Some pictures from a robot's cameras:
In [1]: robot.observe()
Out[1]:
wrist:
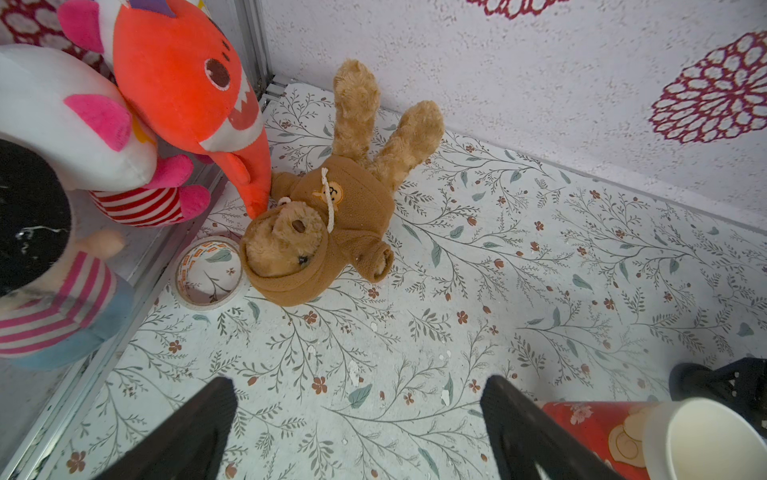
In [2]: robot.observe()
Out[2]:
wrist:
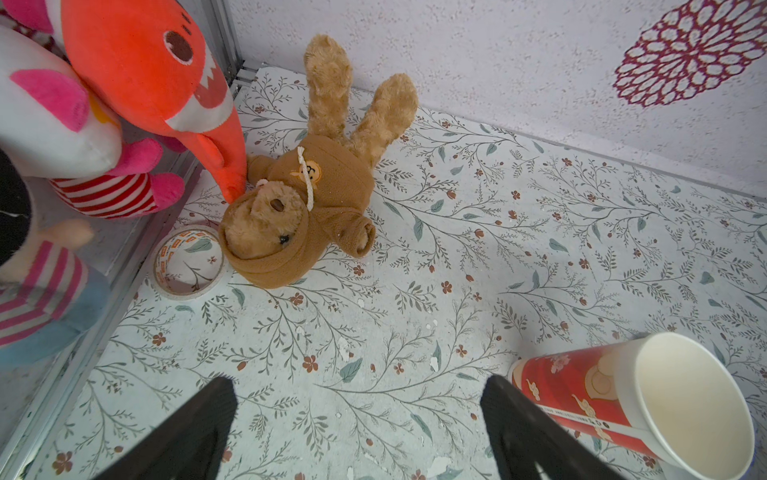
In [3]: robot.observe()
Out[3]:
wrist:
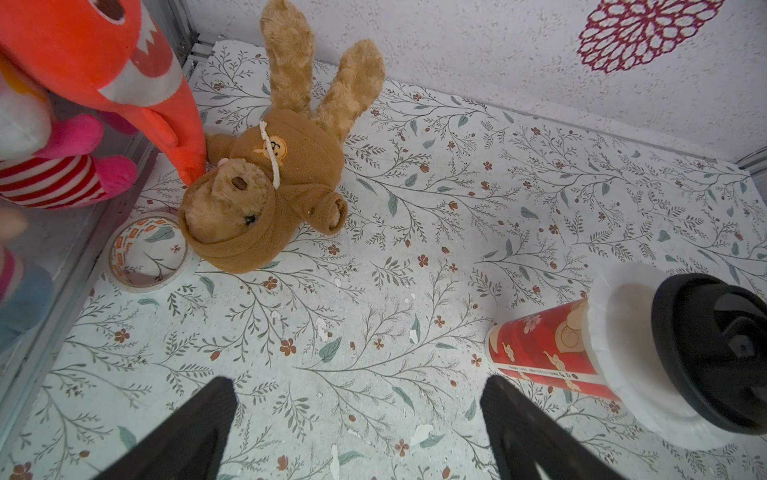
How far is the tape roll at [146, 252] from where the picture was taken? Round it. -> The tape roll at [146, 252] sits about 32 centimetres away.
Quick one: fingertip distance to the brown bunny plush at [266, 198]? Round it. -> My estimate: 22 centimetres.
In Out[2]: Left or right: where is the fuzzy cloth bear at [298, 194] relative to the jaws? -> Left, no doubt.
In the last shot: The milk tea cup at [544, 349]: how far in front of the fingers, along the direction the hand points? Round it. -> About 11 centimetres along the axis.
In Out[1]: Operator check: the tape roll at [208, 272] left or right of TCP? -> Left, I think.
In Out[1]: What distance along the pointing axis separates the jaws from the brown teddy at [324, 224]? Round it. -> 21 centimetres forward.
